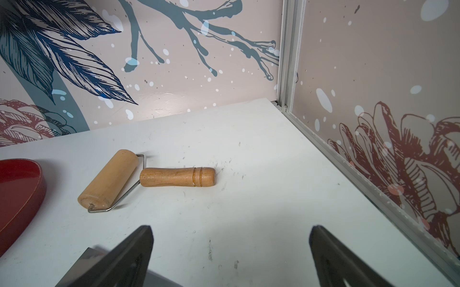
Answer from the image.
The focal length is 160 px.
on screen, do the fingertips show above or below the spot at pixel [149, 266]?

above

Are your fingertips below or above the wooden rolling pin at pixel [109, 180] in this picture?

below

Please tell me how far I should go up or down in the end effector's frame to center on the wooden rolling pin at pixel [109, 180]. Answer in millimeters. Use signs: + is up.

-74

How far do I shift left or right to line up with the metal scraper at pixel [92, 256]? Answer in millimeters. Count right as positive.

-170

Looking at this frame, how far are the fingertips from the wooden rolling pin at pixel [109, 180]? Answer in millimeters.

245

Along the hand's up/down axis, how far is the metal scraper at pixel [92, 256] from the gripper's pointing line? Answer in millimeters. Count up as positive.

-116

